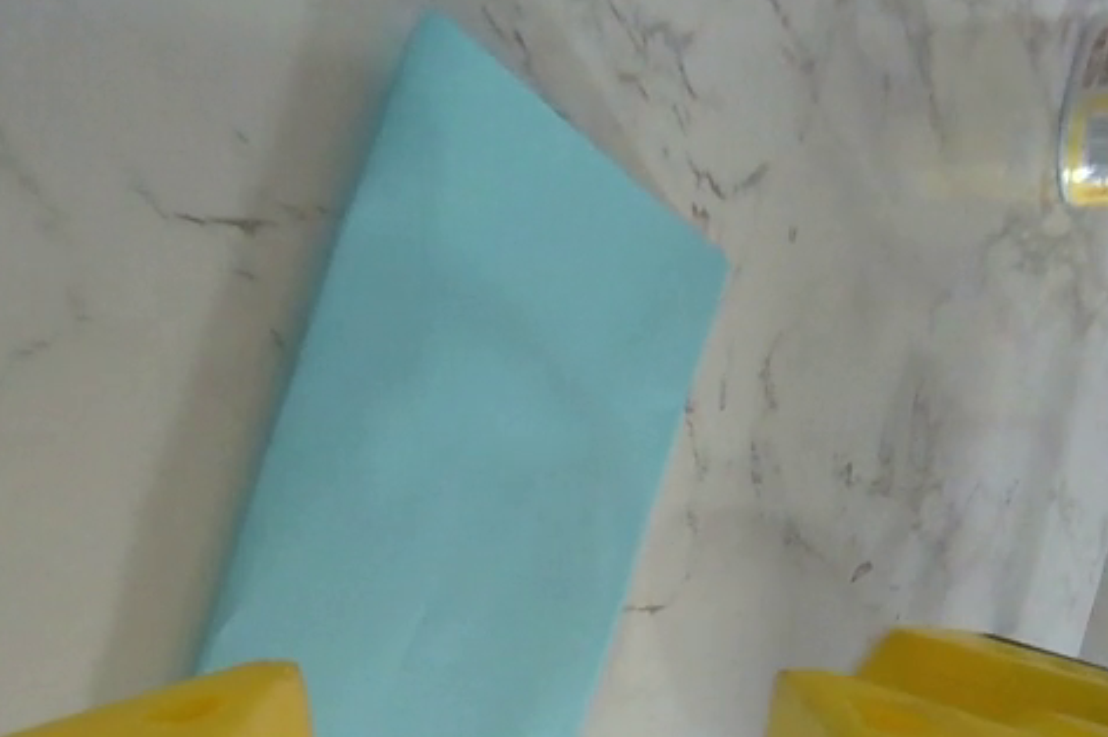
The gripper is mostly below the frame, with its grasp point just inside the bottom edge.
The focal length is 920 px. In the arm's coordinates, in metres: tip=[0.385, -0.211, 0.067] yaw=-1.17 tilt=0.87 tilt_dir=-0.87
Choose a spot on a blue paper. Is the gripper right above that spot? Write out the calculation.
Blue paper: at (468, 454)
Going straight down, the gripper lands at: (258, 565)
Gap right in the image ~ 0.040 m
Gap up in the image ~ 0.007 m
Image right, in the arm's axes = (cos(yaw), sin(yaw)) = (cos(-1.17), sin(-1.17)) = (0.390, -0.921)
Image up, in the arm's axes = (-sin(yaw), cos(yaw)) = (0.921, 0.390)
Move = gap right * image right + gap up * image up = 0.040 * (0.390, -0.921) + 0.007 * (0.921, 0.390) = (0.022, -0.034) m
New position = tip + move = (0.385, -0.211) + (0.022, -0.034) = (0.407, -0.245) m
Length of the move = sqrt(0.022**2 + (-0.034)**2) = 0.040 m
Lined up (within 0.02 m)? 0.040 >= 0.02, so no
